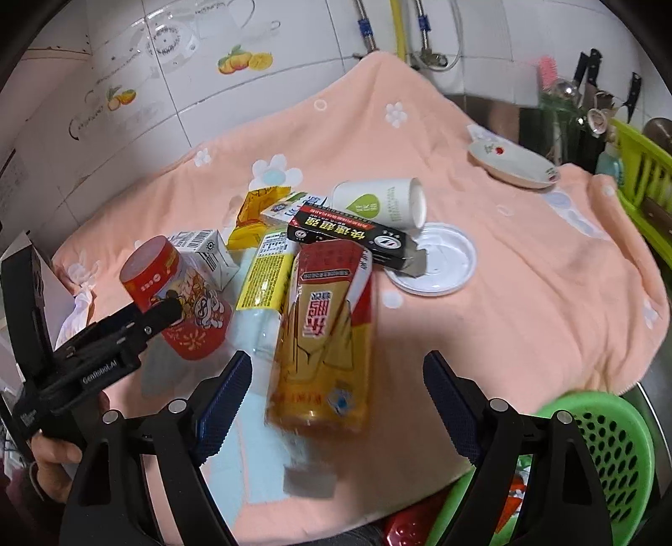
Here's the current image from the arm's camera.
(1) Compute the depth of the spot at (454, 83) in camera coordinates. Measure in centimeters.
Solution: The depth is 44.0 centimeters.
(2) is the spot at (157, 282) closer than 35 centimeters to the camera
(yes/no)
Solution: yes
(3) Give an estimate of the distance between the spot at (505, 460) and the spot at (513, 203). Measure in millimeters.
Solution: Looks like 356 millimeters.
